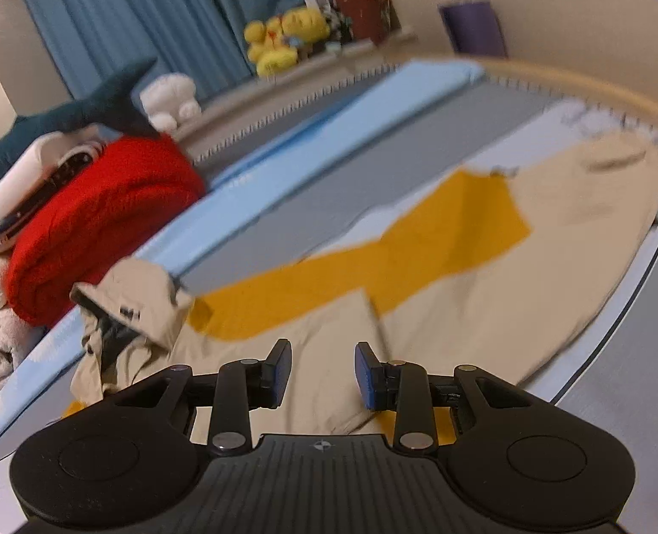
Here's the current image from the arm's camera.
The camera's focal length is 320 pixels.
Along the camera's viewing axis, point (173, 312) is 0.359 meters out.
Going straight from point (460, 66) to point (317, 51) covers 0.644 meters.
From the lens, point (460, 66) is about 0.670 meters away.
